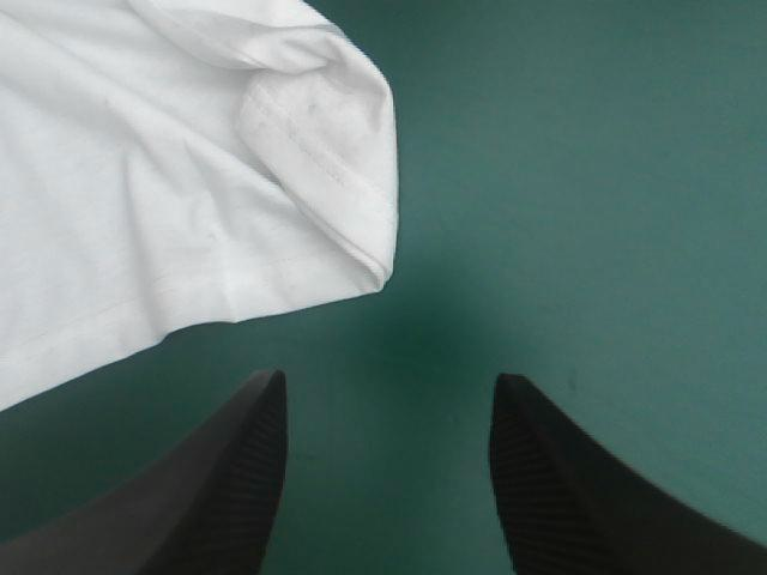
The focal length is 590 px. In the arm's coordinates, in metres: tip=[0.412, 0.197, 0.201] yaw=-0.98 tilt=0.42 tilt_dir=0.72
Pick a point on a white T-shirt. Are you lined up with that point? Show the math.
White T-shirt: pixel (198, 149)
Spot straight below the gripper: (401, 357)
Error right in the picture ≈ -0.082 m
Error up in the picture ≈ 0.082 m
Picture right, in the arm's axes = (cos(yaw), sin(yaw)) = (cos(-0.98), sin(-0.98)) = (0.557, -0.830)
Picture up, in the arm's axes = (-sin(yaw), cos(yaw)) = (0.830, 0.557)
Move = error right × picture right + error up × picture up = -0.082 × (0.557, -0.830) + 0.082 × (0.830, 0.557) = (0.022, 0.114) m
Target = tip + move = (0.412, 0.197) + (0.022, 0.114) = (0.434, 0.311) m
Distance to move = √(0.022² + 0.114²) = 0.116 m
Lined up (within 0.02 m)? 0.116 ≥ 0.02, so no
